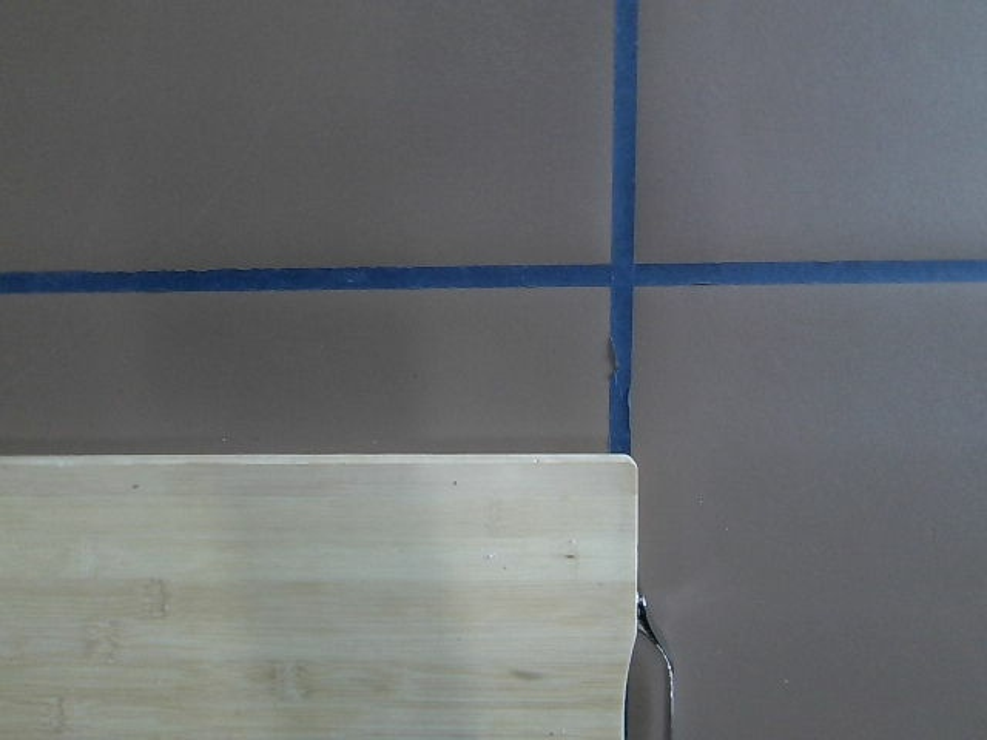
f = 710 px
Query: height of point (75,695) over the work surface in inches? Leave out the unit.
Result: 0.7
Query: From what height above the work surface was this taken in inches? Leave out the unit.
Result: 12.9
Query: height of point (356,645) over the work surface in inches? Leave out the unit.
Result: 0.6
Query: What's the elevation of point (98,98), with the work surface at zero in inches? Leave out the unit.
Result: 0.0
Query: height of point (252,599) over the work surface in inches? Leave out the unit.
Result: 0.6
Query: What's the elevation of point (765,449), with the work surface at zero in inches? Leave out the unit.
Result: 0.0
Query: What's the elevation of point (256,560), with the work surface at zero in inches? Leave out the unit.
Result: 0.6
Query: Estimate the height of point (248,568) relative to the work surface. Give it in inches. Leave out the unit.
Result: 0.6
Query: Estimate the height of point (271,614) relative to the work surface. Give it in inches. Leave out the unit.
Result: 0.6
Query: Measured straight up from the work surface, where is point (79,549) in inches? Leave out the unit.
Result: 0.6
